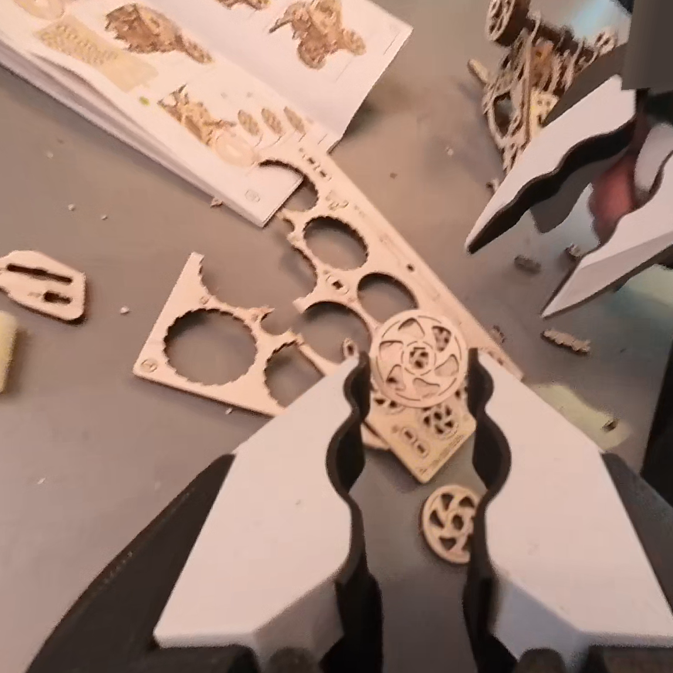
From the lens, the spot at 504,615 is about six centimetres away.
From the lens, the spot at 453,435 is about twenty centimetres away.
From the lens, the spot at 346,294 is about twenty-two centimetres away.
From the lens, the spot at 306,178 is about twenty-six centimetres away.
From the lens, the spot at 394,154 is about thirty centimetres away.
From the lens, the spot at 314,81 is about twenty-nine centimetres away.
